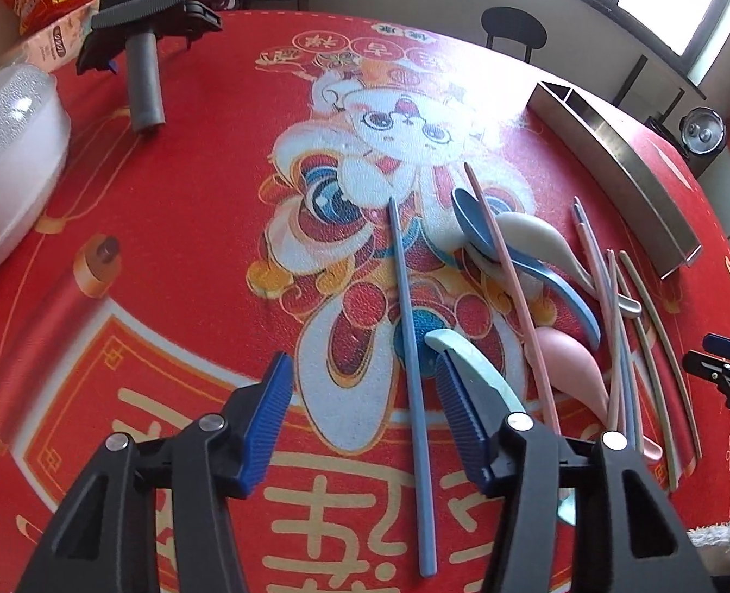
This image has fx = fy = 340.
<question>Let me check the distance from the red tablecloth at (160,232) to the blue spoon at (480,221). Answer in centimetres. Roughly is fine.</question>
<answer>21 centimetres</answer>
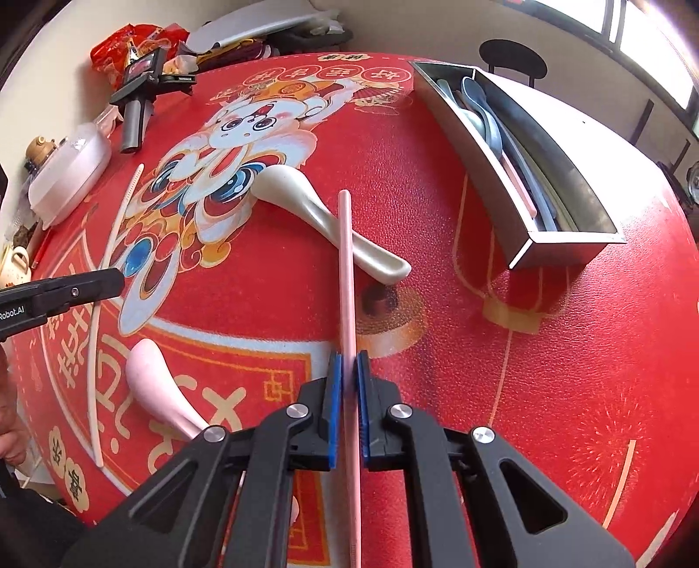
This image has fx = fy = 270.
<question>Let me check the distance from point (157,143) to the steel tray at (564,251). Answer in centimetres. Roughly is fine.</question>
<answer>50 centimetres</answer>
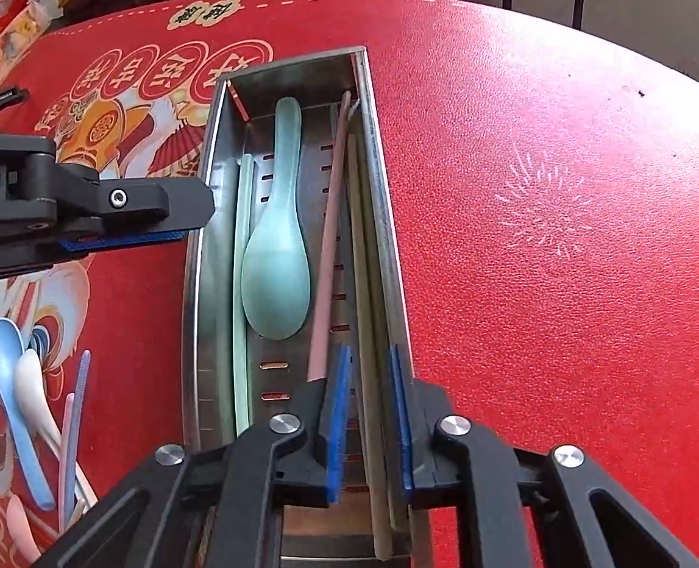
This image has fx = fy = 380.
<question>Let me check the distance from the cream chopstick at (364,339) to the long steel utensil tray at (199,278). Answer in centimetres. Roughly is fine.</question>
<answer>8 centimetres</answer>
